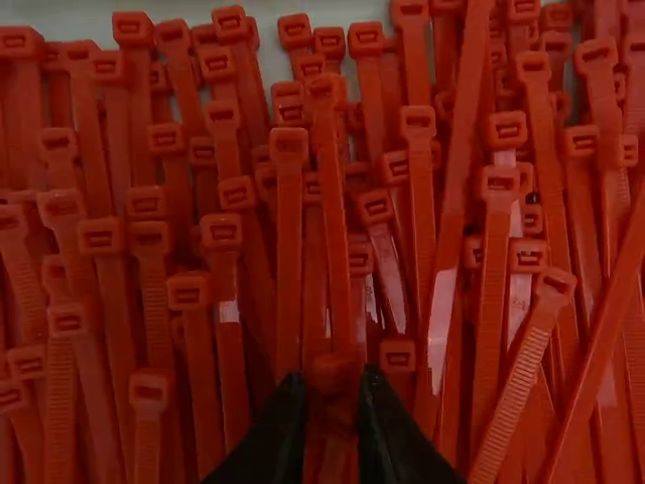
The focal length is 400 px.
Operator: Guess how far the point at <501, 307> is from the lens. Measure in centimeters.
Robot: Approx. 9.3 cm
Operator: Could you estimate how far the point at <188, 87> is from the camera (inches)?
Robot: Approx. 4.2 in
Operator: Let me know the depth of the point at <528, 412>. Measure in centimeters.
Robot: Approx. 9.8 cm
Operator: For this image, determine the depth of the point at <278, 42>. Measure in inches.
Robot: Approx. 4.5 in
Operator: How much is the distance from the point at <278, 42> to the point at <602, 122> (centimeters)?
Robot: Approx. 9.1 cm
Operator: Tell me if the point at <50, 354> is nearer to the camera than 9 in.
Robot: Yes
